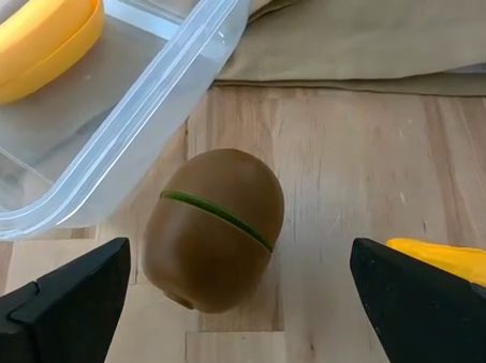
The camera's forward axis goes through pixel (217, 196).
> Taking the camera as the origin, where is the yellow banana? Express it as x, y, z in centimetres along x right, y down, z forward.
-9.9, -7.5, 17.6
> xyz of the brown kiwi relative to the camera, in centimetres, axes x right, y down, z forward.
0.0, 1.2, 12.4
